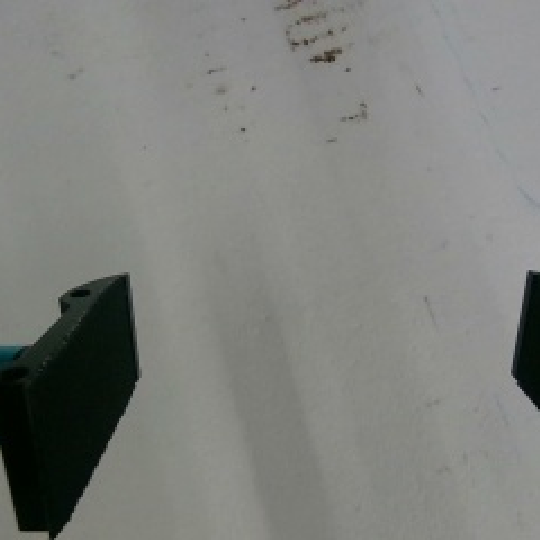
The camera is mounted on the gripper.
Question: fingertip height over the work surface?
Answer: Approx. 4.0 inches.

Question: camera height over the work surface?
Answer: Approx. 8.3 inches.

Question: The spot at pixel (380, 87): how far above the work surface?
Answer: Approx. 0.0 inches.

